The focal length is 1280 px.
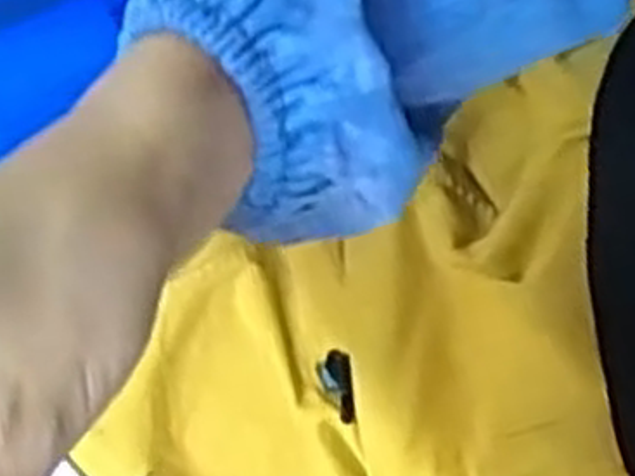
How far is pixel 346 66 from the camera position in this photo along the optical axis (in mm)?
288

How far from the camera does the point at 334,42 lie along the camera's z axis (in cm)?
28.6

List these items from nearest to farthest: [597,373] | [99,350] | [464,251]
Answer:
1. [99,350]
2. [597,373]
3. [464,251]

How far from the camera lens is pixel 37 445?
9.41 inches

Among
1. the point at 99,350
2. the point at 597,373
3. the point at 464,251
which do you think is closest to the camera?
the point at 99,350

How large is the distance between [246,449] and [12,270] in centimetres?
28.2

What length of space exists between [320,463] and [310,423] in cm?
2.0

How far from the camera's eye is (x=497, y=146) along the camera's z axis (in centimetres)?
49.0

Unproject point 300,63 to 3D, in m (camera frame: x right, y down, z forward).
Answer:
(-0.004, -0.039, 0.285)

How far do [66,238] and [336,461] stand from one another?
0.280 metres

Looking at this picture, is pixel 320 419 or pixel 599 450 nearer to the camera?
pixel 599 450

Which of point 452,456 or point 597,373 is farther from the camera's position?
point 452,456

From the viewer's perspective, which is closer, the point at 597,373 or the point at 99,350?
the point at 99,350

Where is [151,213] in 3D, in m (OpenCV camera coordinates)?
(-0.034, -0.005, 0.258)

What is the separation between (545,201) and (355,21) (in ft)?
0.612

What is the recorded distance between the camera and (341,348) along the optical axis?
1.648 feet

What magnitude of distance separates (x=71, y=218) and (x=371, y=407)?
26.2cm

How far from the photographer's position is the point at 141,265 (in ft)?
0.830

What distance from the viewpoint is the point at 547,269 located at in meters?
0.440

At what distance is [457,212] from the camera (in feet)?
1.552

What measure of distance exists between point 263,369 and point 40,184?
0.877 feet

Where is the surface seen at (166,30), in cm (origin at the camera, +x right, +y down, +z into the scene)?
(-3.4, -4.7, 28.4)

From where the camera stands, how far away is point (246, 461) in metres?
0.513
